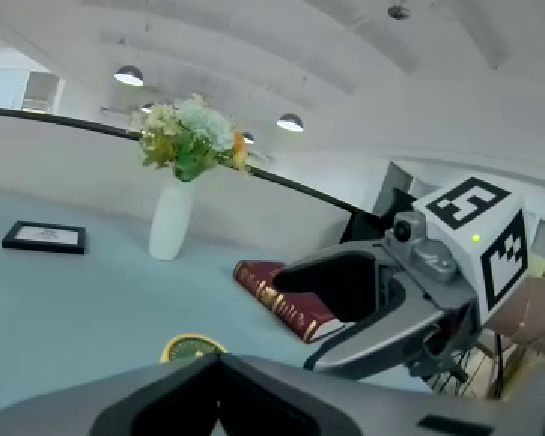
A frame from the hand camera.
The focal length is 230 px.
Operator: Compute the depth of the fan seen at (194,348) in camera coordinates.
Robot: Around 19.5 centimetres
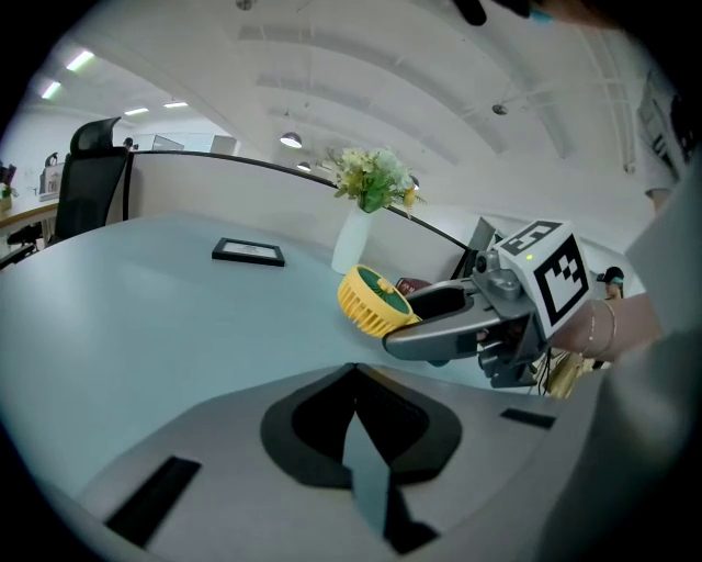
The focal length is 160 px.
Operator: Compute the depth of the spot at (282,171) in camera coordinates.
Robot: Around 51.8 centimetres
